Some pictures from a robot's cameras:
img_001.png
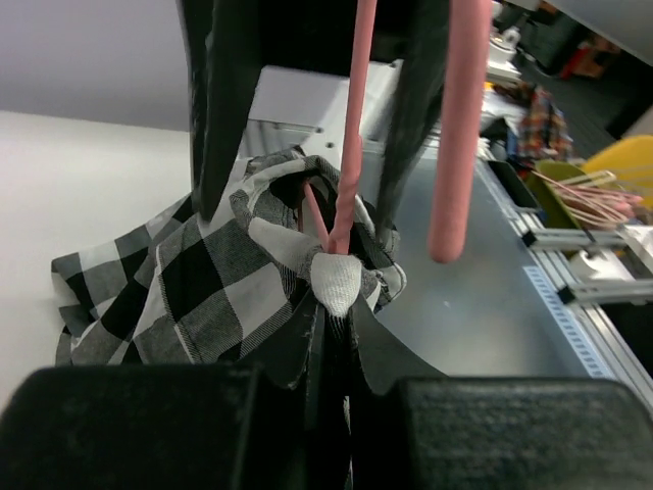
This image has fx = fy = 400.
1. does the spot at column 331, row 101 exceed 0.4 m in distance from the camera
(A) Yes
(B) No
(A) Yes
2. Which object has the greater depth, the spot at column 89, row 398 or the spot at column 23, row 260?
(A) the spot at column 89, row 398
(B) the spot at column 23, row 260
(B) the spot at column 23, row 260
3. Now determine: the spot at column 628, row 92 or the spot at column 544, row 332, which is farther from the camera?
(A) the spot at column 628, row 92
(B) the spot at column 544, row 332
(A) the spot at column 628, row 92
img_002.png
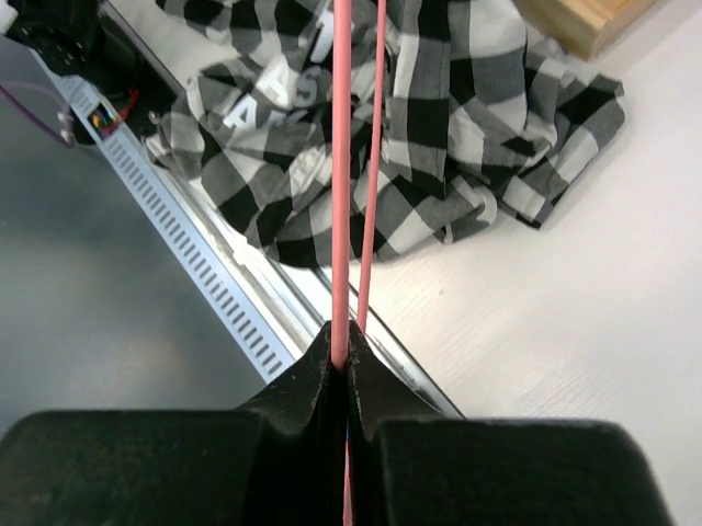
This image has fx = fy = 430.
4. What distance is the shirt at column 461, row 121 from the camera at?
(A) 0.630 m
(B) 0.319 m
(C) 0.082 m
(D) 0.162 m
(B) 0.319 m
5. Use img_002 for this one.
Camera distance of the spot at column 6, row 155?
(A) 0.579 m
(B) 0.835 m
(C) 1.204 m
(A) 0.579 m
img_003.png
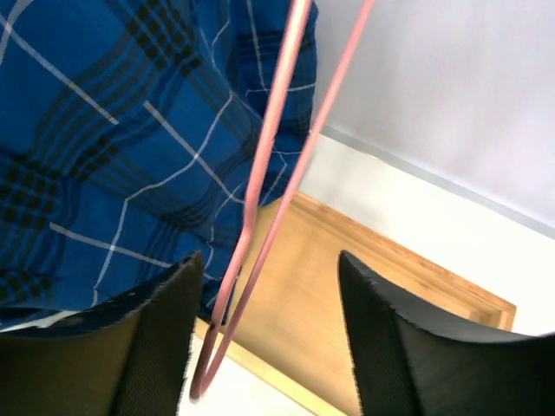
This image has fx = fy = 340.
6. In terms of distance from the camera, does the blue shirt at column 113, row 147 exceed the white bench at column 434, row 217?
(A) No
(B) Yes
(A) No
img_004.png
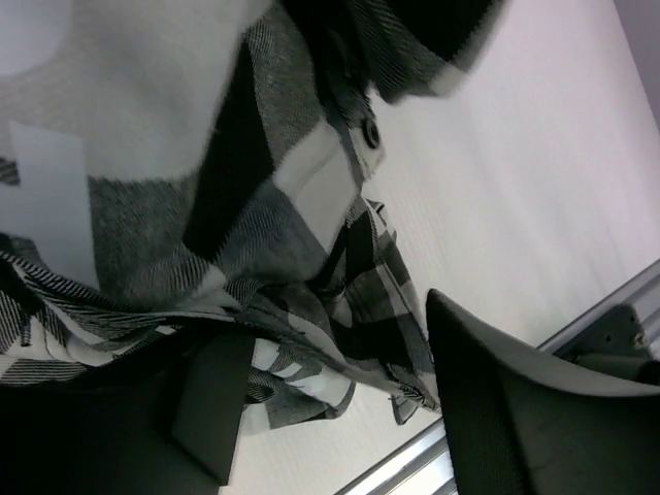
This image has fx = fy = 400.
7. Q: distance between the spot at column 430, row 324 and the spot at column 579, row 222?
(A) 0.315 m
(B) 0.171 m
(A) 0.315 m
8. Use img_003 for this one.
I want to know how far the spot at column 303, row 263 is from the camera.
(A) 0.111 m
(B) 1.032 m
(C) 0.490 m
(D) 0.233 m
(C) 0.490 m
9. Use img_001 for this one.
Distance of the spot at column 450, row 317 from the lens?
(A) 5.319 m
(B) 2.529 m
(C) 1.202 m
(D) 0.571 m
(D) 0.571 m
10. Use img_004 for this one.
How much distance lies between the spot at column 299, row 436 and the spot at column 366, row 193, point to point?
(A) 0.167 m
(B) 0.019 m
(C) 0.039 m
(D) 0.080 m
(A) 0.167 m
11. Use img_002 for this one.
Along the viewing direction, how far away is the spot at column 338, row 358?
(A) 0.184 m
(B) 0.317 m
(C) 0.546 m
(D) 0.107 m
(D) 0.107 m
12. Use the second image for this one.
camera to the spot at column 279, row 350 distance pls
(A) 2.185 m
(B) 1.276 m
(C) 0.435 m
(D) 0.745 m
(C) 0.435 m
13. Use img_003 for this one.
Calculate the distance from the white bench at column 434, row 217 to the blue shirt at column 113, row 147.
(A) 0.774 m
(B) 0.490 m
(B) 0.490 m
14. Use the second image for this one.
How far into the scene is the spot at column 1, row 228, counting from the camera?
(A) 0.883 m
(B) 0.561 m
(B) 0.561 m
